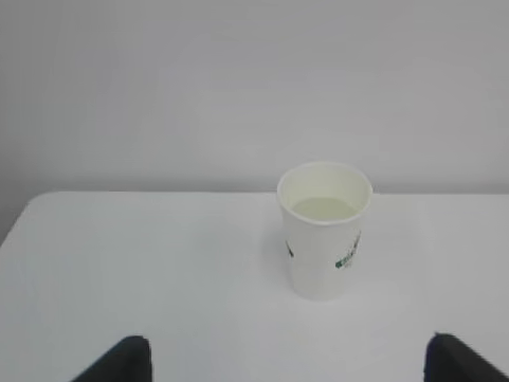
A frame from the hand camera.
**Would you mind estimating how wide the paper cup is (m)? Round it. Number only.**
0.07

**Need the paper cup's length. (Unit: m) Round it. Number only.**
0.13

